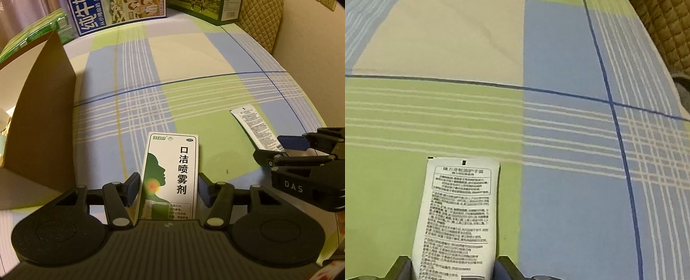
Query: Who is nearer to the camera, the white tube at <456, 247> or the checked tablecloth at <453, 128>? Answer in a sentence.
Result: Pretty sure it's the white tube.
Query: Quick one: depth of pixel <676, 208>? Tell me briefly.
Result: Approximately 21.0 cm.
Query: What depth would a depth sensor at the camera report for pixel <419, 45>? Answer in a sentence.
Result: I'd estimate 28.7 cm.
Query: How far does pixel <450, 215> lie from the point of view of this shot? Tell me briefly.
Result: Somewhere near 15.4 cm.
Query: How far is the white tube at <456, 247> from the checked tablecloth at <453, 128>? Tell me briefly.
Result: Straight line: 10.4 cm.
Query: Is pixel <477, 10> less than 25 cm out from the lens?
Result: No.
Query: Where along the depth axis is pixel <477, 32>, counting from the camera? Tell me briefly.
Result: Approximately 31.1 cm.
